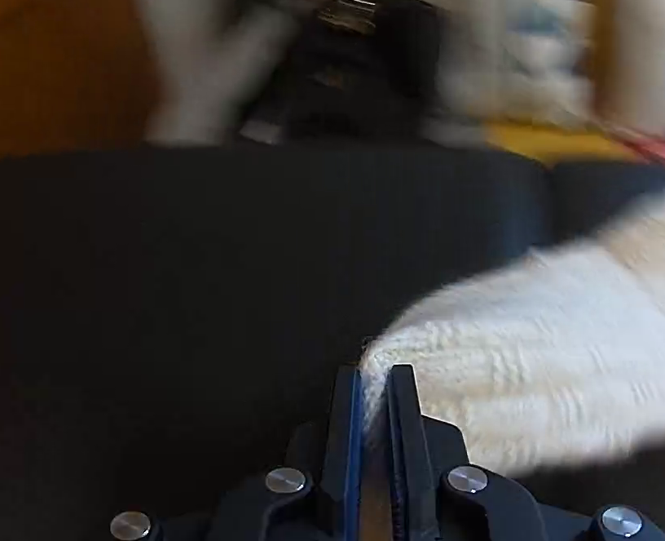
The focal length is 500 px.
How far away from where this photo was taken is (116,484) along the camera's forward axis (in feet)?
0.76

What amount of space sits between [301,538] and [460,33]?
2.465ft

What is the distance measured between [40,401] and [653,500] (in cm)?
34.3

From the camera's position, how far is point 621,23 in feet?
2.06

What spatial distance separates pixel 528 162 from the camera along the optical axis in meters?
0.38

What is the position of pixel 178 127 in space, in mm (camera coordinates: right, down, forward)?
(-188, -170, 569)

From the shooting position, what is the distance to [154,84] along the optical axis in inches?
50.83

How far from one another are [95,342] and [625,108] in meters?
0.79

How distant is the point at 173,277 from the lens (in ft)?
1.11

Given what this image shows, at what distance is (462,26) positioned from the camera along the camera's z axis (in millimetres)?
670

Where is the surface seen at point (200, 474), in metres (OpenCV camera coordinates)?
(-0.067, 0.102, 0.232)

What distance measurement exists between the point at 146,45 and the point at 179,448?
1.28 metres

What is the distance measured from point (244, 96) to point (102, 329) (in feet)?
1.55

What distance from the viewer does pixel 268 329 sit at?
0.29 meters

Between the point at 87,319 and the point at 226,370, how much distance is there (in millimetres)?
122

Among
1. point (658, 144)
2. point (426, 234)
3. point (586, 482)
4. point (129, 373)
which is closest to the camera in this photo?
point (586, 482)

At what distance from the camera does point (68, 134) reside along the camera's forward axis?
97.6 centimetres

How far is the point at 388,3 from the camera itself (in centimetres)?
63.0

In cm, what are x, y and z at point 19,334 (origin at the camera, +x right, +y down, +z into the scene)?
(-23.5, 4.9, 32.0)

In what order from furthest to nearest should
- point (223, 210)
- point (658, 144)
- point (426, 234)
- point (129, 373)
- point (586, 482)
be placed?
point (658, 144)
point (223, 210)
point (426, 234)
point (129, 373)
point (586, 482)

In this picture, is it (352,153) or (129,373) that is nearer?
(129,373)

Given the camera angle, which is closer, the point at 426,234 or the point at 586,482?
the point at 586,482

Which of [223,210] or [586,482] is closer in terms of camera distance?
[586,482]
